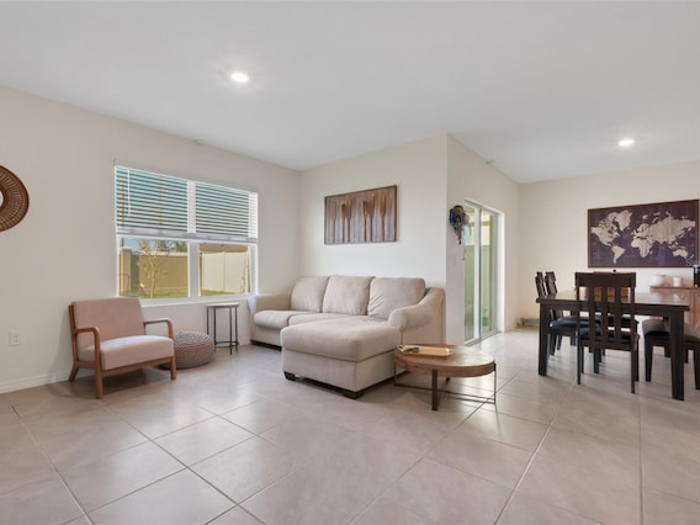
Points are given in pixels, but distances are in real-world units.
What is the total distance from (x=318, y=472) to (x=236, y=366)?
227cm

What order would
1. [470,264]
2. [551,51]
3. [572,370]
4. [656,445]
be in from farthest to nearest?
1. [470,264]
2. [572,370]
3. [551,51]
4. [656,445]

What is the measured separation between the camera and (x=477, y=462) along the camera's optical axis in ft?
6.50

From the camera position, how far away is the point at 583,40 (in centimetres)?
250

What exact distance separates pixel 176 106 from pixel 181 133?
778mm

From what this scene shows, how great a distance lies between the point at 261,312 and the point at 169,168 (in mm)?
2123

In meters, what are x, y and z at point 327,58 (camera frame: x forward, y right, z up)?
(2.64, -0.18, 1.53)

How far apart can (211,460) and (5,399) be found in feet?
7.23

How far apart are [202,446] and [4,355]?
7.59ft

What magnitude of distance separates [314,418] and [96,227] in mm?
2952

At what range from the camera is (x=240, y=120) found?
147 inches

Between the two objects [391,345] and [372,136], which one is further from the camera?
[372,136]

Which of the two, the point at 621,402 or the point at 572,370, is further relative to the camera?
the point at 572,370

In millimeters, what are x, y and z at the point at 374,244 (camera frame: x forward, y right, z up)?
(4815, 314, 244)

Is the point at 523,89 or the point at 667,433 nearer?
the point at 667,433

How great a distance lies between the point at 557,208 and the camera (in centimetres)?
641

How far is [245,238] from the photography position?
4990 millimetres

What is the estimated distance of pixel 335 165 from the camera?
5272 millimetres

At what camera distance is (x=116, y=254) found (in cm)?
368

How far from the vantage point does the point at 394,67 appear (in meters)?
2.78

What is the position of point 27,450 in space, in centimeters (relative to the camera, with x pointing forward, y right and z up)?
(202, -192, -112)

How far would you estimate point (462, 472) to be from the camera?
74.2 inches

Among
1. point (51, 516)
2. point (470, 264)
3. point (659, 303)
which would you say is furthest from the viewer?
point (470, 264)
